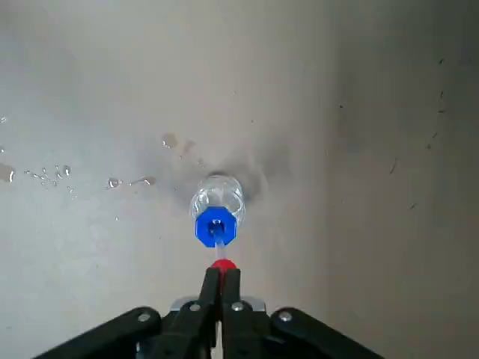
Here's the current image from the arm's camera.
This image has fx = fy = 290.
Check whether the blue collar at 217,226 lies right of the TCP.
No

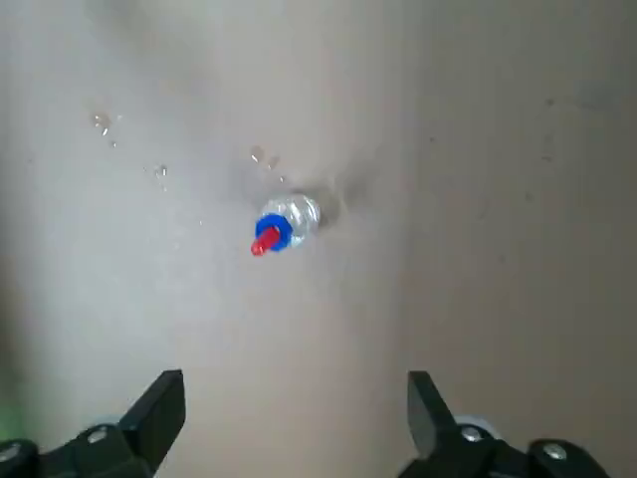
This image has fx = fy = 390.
Check whether the dropper bottle at 283,226 lies right of the TCP.
No

